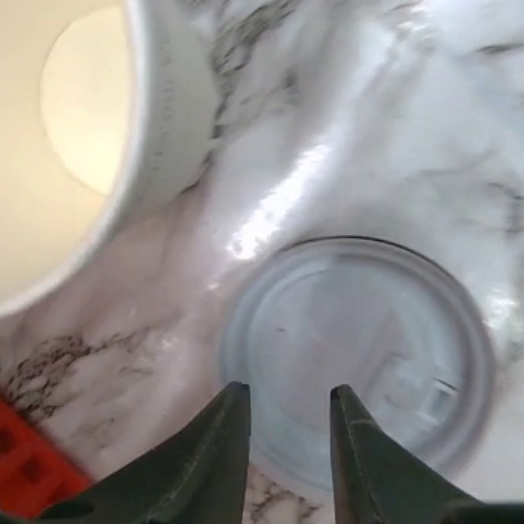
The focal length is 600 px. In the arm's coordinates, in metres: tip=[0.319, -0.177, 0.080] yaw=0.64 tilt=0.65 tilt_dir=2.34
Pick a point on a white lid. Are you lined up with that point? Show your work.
White lid: at (360, 312)
Going straight down, the gripper lands at: (316, 333)
Error right in the picture ~ 0.015 m
Error up in the picture ~ 0.007 m
Picture right, in the arm's axes = (cos(yaw), sin(yaw)) = (cos(0.64), sin(0.64)) = (0.802, 0.597)
Picture up, in the arm's axes = (-sin(yaw), cos(yaw)) = (-0.597, 0.802)
Move = error right * picture right + error up * picture up = 0.015 * (0.802, 0.597) + 0.007 * (-0.597, 0.802) = (0.008, 0.015) m
New position = tip + move = (0.319, -0.177) + (0.008, 0.015) = (0.327, -0.162) m
Length of the move = sqrt(0.008**2 + 0.015**2) = 0.017 m
Lined up (within 0.02 m)? 0.017 < 0.02, so yes
